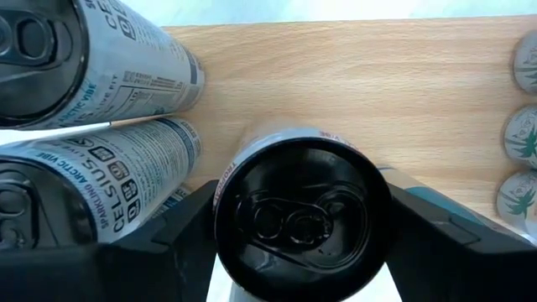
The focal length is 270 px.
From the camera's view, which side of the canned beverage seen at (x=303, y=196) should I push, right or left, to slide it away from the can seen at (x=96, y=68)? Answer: left
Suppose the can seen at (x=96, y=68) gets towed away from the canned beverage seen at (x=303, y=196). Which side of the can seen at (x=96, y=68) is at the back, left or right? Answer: right
